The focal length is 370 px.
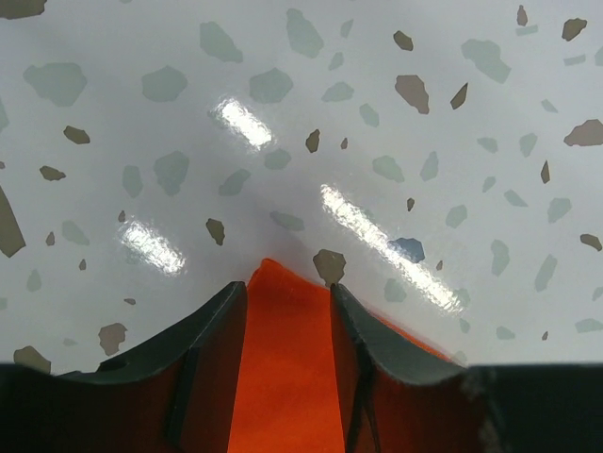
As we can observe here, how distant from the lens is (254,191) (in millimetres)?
167

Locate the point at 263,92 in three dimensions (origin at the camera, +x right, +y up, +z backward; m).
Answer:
(-0.019, 0.060, -0.161)

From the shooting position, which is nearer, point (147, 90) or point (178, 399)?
point (178, 399)

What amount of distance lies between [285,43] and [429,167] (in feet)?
0.280

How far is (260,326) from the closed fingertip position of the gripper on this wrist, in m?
0.037

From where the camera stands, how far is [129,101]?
157 mm

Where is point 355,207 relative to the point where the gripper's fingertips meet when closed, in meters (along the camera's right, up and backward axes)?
(0.031, 0.035, -0.024)

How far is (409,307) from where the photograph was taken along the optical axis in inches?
7.18

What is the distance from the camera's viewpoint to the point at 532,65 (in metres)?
0.168

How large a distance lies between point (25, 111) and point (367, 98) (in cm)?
14.7

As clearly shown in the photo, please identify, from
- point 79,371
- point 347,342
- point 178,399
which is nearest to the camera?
point 178,399

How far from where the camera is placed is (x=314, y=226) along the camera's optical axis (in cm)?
17.2

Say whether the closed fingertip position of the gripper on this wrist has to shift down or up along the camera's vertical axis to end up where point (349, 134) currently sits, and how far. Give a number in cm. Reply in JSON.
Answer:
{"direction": "up", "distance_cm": 6.7}

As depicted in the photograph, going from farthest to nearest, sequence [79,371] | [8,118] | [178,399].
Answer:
[79,371] → [8,118] → [178,399]

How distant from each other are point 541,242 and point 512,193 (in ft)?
0.099

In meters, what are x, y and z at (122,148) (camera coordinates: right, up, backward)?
(-0.081, 0.035, -0.160)

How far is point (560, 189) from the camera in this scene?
7.04 inches

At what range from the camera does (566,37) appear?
167mm

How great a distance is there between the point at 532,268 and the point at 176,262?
17.5 centimetres

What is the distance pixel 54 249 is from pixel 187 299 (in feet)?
0.208

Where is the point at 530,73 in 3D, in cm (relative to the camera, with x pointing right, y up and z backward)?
(10.4, 7.2, -16.8)

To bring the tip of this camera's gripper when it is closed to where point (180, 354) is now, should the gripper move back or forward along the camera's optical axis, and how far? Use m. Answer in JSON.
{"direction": "back", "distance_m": 0.070}

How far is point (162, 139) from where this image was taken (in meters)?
0.160

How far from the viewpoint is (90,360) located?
17.4 centimetres

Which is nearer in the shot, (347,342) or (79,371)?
(347,342)

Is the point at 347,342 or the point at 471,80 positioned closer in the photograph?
the point at 347,342

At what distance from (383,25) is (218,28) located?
7.2 centimetres
